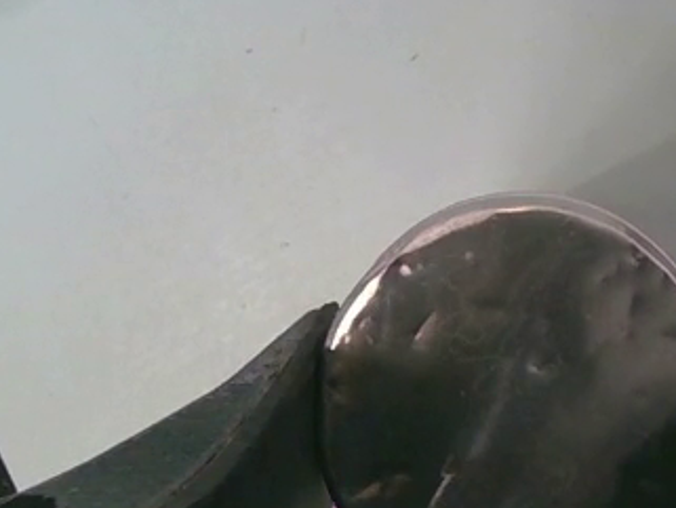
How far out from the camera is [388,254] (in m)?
0.126

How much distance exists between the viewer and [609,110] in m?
0.258

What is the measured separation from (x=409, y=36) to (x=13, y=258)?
0.473ft

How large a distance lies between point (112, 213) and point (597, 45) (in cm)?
15.9

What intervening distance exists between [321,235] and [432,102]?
5.3 cm

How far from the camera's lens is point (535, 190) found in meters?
0.265

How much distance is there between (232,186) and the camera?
293 millimetres

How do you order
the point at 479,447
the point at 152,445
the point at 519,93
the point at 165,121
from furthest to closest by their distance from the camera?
the point at 165,121 → the point at 519,93 → the point at 479,447 → the point at 152,445

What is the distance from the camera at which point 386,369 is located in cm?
12.3

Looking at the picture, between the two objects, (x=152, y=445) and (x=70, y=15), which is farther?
(x=70, y=15)

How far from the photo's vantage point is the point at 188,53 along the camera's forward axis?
29.7 centimetres

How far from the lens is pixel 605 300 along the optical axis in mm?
116

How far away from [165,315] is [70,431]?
1.89 inches

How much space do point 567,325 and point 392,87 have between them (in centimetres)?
17.2

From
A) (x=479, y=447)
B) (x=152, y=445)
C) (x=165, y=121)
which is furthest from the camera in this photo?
(x=165, y=121)

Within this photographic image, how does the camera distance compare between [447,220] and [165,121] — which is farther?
[165,121]

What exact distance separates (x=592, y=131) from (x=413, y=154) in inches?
2.14

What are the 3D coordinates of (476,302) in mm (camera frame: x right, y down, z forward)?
(19, 6, 120)

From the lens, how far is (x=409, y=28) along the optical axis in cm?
27.6

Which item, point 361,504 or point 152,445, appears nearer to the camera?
point 152,445

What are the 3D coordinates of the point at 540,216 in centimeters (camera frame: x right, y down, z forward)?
(2.7, -0.5, 11.8)

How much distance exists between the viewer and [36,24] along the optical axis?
312 millimetres

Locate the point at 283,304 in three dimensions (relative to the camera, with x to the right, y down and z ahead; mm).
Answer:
(-15, 15, 289)
